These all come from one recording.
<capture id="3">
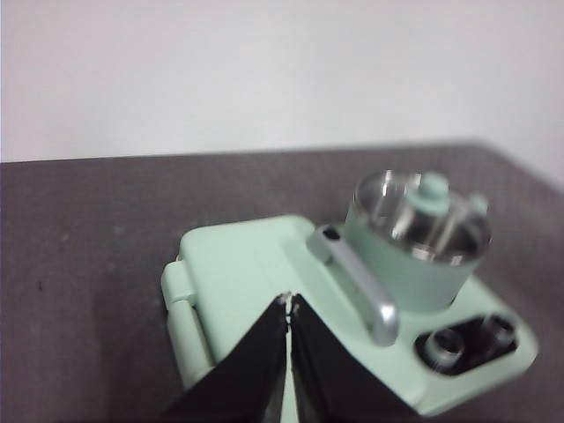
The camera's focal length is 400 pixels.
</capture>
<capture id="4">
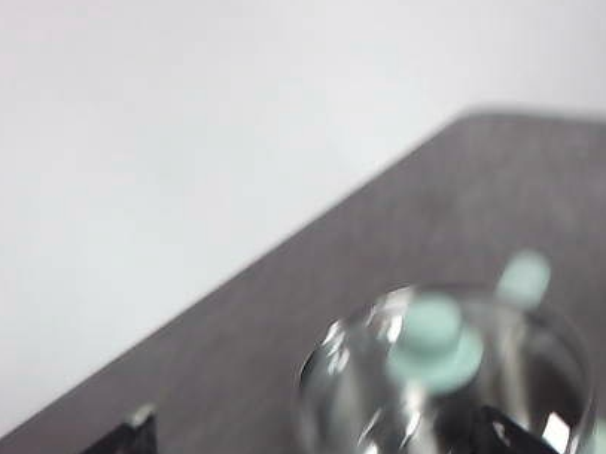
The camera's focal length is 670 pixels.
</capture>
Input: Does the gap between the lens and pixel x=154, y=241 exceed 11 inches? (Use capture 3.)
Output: Yes.
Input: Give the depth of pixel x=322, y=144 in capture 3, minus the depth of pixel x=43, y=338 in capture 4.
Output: 9.4 inches.
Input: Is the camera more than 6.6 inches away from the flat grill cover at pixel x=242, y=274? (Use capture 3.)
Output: Yes.
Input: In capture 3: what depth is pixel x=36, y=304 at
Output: 17.2 inches.
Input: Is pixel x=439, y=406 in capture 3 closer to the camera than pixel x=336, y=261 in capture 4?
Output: Yes.
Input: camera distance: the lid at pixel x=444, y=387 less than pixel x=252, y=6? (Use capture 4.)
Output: Yes.
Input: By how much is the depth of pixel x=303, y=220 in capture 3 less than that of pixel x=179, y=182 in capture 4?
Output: 8.2 inches.
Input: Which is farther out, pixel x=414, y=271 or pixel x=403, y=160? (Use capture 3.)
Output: Pixel x=403, y=160.
